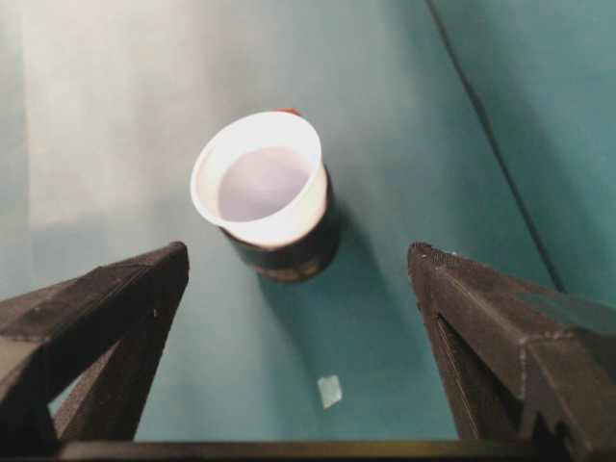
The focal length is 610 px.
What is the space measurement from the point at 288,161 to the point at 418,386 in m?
0.16

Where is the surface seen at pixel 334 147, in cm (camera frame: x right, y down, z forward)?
(1.0, -8.2, 44.3)

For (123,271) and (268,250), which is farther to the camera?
(268,250)

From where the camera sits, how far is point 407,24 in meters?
0.48

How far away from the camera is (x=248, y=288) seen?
405 mm

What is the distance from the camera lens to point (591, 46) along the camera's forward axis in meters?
0.45

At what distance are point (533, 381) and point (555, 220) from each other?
0.35 metres

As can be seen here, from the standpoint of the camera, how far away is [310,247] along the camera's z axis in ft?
1.21

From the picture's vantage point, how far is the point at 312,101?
1.520ft

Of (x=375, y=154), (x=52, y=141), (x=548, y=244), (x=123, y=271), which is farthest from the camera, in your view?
(x=52, y=141)

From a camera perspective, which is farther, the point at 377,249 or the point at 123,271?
the point at 377,249

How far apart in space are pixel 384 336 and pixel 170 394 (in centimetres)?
14.0

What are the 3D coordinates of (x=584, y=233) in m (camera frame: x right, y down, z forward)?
(0.171, -0.017, 0.388)

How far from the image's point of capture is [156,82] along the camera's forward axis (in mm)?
496

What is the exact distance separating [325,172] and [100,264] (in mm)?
188

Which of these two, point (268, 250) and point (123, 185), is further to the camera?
point (123, 185)

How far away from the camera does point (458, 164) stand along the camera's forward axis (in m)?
0.42

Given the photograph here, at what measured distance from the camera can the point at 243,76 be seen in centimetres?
48.4

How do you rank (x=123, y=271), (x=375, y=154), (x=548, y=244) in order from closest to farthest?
(x=123, y=271) < (x=548, y=244) < (x=375, y=154)

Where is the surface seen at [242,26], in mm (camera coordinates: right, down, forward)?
(-66, -198, 509)

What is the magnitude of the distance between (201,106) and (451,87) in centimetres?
19.5

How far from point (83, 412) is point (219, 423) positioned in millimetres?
294

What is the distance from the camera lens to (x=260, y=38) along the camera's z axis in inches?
19.67
